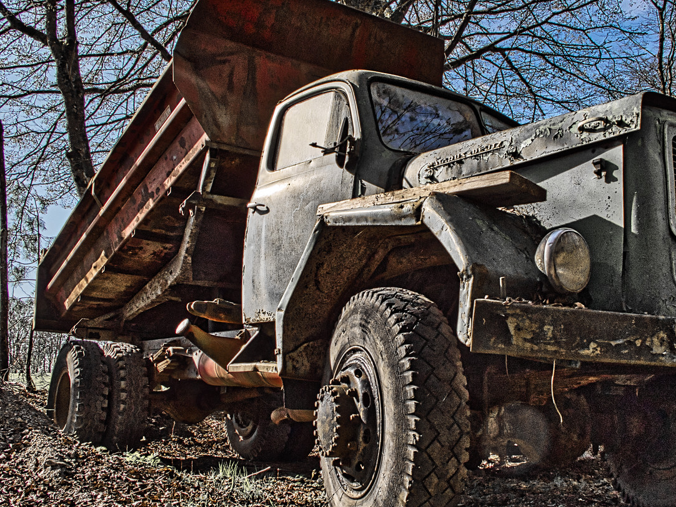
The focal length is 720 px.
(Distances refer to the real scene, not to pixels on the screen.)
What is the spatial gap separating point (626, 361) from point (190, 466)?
11.8ft

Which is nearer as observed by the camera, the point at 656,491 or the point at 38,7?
the point at 656,491

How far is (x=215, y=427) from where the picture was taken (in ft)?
26.6

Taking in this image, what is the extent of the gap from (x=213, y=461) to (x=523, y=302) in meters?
3.85

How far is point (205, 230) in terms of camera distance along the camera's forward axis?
17.2 ft

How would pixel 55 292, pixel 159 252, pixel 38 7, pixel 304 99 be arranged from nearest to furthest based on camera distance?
pixel 304 99 → pixel 159 252 → pixel 55 292 → pixel 38 7

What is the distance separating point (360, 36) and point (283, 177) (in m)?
1.61

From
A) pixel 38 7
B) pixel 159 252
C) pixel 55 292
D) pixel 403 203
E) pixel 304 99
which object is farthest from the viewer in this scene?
pixel 38 7

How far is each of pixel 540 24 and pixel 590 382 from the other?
31.8 feet

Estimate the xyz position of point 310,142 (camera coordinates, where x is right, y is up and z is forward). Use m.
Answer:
(-0.18, 0.71, 4.62)

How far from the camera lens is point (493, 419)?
325 cm

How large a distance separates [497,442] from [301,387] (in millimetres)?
1225

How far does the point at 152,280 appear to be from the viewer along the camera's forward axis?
6.06 m

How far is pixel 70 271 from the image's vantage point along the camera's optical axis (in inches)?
269

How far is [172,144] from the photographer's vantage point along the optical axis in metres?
5.30

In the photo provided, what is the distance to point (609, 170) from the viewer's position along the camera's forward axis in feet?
10.4

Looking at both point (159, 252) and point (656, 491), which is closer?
point (656, 491)

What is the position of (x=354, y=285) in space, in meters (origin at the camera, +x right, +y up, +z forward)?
(0.09, -0.17, 3.90)

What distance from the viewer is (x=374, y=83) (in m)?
4.50

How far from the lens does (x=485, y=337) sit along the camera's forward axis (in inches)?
103

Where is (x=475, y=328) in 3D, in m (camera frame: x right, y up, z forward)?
(0.51, -0.28, 2.62)

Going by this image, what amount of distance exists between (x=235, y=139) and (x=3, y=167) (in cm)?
879

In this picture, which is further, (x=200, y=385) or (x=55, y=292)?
(x=55, y=292)
